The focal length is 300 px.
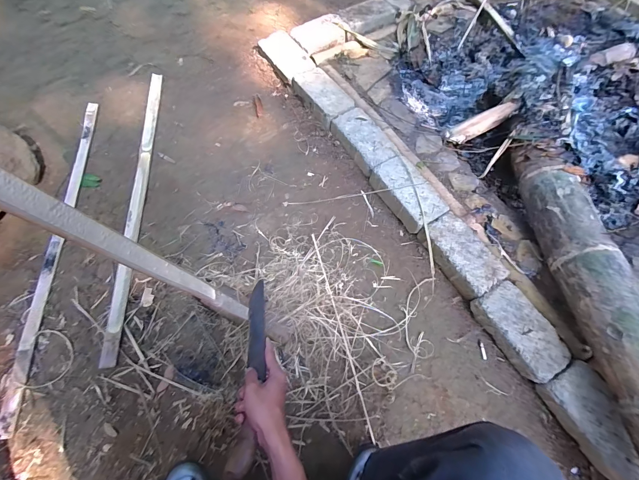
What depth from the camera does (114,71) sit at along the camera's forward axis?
103.3 cm

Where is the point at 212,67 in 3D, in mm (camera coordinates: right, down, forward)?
(-373, -602, 1054)

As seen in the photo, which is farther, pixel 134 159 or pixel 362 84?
pixel 362 84

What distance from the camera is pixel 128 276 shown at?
73.9 cm

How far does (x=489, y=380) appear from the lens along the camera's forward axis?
692 mm

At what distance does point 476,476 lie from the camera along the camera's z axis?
0.27 meters

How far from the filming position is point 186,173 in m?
0.89

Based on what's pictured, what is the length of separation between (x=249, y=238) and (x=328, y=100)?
490mm

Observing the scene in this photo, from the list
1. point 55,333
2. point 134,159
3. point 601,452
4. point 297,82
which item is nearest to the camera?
point 601,452

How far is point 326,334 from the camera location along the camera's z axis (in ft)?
2.34

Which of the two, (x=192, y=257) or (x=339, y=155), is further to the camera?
(x=339, y=155)

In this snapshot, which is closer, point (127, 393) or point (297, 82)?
point (127, 393)

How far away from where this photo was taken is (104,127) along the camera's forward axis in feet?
3.04

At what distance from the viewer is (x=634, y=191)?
898mm

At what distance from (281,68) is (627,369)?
1.14 meters

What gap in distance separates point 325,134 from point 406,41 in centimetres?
49.7

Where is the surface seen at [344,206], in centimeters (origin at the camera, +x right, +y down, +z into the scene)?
(7.2, -9.5, 87.2)

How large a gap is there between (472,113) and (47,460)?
1455 mm

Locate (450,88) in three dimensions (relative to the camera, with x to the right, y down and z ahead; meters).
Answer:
(0.487, -0.562, 1.118)

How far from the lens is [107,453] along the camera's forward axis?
23.45 inches

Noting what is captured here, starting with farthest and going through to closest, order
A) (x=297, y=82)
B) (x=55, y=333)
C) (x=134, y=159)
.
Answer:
(x=297, y=82)
(x=134, y=159)
(x=55, y=333)

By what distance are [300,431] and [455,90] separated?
1194 mm

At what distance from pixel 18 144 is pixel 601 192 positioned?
1580mm
